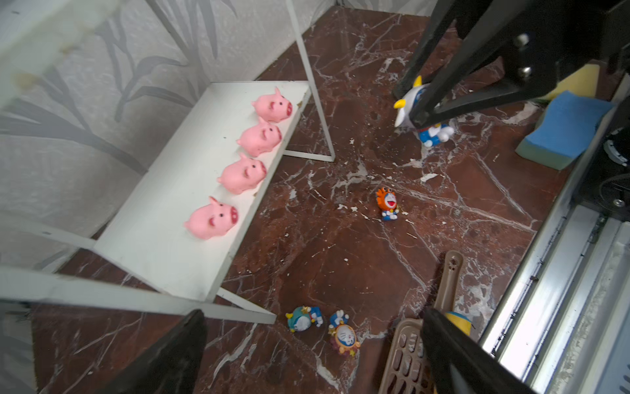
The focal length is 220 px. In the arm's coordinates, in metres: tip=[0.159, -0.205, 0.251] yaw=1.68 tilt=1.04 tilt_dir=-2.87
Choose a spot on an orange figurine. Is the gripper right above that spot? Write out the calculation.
Orange figurine: at (388, 204)
Going straight down, the gripper lands at: (358, 335)
Error right in the image ≈ 0.066 m
Error up in the image ≈ 0.162 m
Image right, in the arm's axes = (cos(yaw), sin(yaw)) = (cos(1.68), sin(1.68)) = (-0.109, 0.994)
Image up, in the arm's axes = (-sin(yaw), cos(yaw)) = (-0.994, -0.109)
Move = error right · image right + error up · image up = 0.066 · (-0.109, 0.994) + 0.162 · (-0.994, -0.109) = (-0.168, 0.048) m
Target = tip + move = (0.159, -0.205) + (-0.168, 0.048) = (-0.009, -0.157) m
Distance to move = √((-0.168)² + 0.048²) = 0.175 m
Lined up (within 0.02 m)? 0.175 ≥ 0.02, so no
